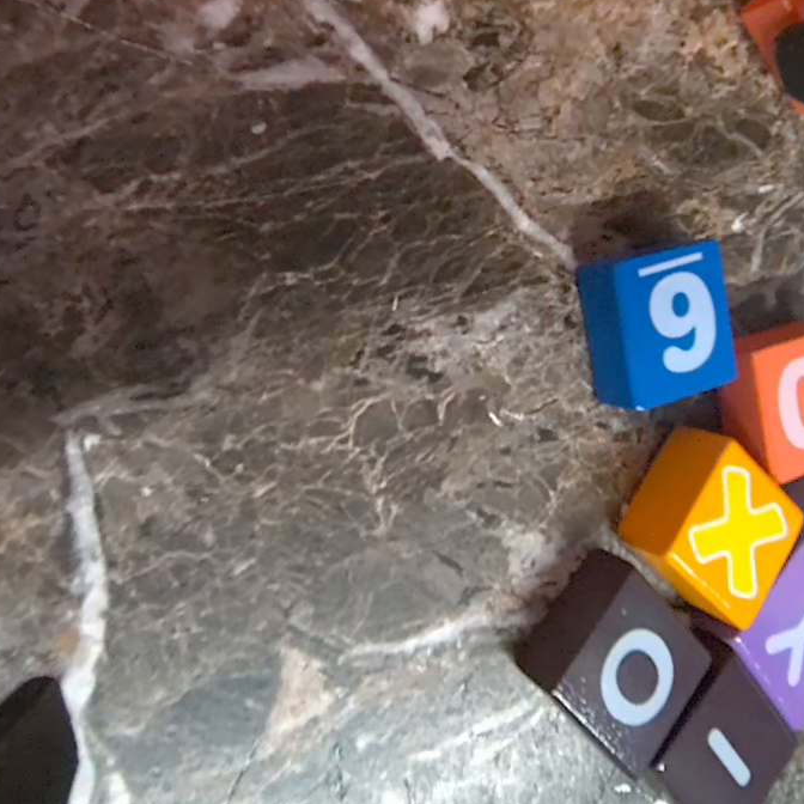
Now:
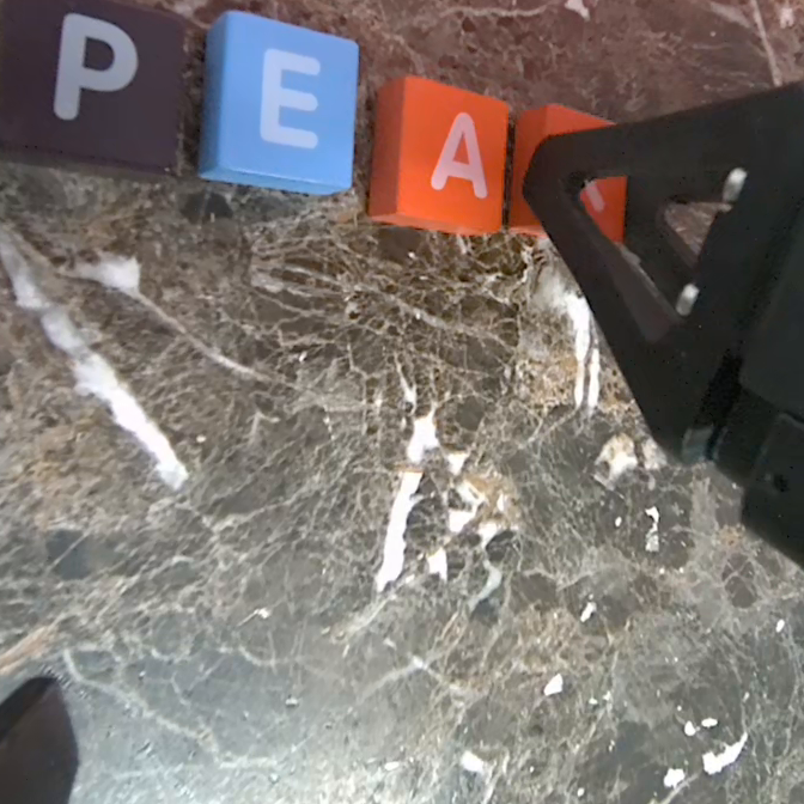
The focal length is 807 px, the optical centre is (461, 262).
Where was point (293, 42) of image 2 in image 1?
out of view
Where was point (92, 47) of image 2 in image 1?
out of view
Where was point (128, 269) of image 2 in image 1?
out of view
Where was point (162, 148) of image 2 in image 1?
out of view
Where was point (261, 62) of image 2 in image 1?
out of view
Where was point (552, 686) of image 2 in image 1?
out of view
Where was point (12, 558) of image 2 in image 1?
out of view
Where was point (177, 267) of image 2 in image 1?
out of view
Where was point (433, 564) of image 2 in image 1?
out of view
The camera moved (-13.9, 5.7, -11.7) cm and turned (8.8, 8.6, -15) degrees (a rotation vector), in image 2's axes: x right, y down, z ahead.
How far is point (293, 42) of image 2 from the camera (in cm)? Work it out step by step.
In image 1: out of view, so can't triangulate
Depth: about 16.6 cm
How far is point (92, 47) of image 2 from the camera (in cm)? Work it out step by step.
In image 1: out of view, so can't triangulate
Depth: about 14.4 cm
